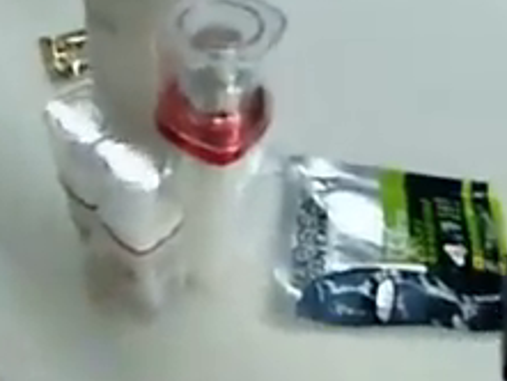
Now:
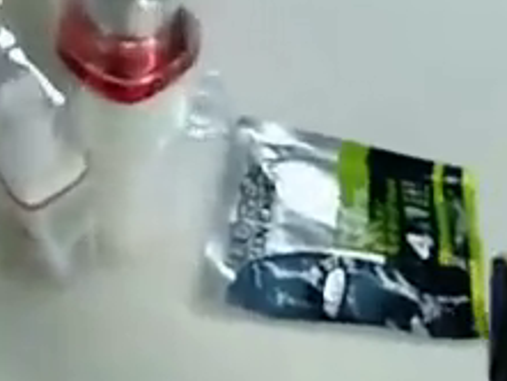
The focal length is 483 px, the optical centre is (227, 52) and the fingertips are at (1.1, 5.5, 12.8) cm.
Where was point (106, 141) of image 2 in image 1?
[200, 195]
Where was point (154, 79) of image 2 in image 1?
[240, 145]
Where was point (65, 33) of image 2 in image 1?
[163, 112]
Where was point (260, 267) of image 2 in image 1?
[321, 285]
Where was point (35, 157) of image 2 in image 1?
[144, 214]
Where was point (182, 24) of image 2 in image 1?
[260, 100]
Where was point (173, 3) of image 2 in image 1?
[252, 85]
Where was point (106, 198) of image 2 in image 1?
[197, 240]
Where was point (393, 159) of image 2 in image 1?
[426, 181]
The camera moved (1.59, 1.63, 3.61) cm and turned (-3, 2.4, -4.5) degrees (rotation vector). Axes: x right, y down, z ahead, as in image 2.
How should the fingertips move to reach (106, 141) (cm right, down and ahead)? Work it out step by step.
Match in image 1: (200, 195)
Lens distortion: small
Without the rotation = (200, 195) rotated by (3, -2.4, 4.5) degrees = (170, 165)
Disparity in x = 170 - 106 = 64 px
Pixels from centre = 170 - 227 = -57 px
Depth = (focal length × move right - pixels from centre × move ahead) / disparity = (483 × 1.59 - (-57) × 3.61) / 64 = (767.97 - (-205.77)) / 64 = 973.74 / 64 = 15.2 cm
Right of the camera = (x - centre x) × depth / focal length = (106 - 227) × 15.2 / 483 = -3.8 cm
Down from the camera = (y - centre y) × depth / focal length = (141 - 52) × 15.2 / 483 = 2.8 cm
Offset = (right, down, depth) - fingertips = (-3.8, 2.8, 15.2) - (1.1, 5.5, 12.8) = (-4.9, -2.7, 2.4) cm
Between the fingers? no
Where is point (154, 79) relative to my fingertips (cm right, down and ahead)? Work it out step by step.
Match in image 1: (240, 145)
Lens distortion: small
Without the rotation = (240, 145) rotated by (3, -2.4, 4.5) degrees = (213, 119)
Disparity in x = 213 - 154 = 59 px
Pixels from centre = 213 - 227 = -14 px
Depth = (focal length × move right - pixels from centre × move ahead) / disparity = (483 × 1.59 - (-14) × 3.61) / 59 = (767.97 - (-50.54)) / 59 = 818.51 / 59 = 13.9 cm
Right of the camera = (x - centre x) × depth / focal length = (154 - 227) × 13.9 / 483 = -2.1 cm
Down from the camera = (y - centre y) × depth / focal length = (79 - 52) × 13.9 / 483 = 0.8 cm
Offset = (right, down, depth) - fingertips = (-2.1, 0.8, 13.9) - (1.1, 5.5, 12.8) = (-3.2, -4.7, 1.1) cm
Between the fingers? no
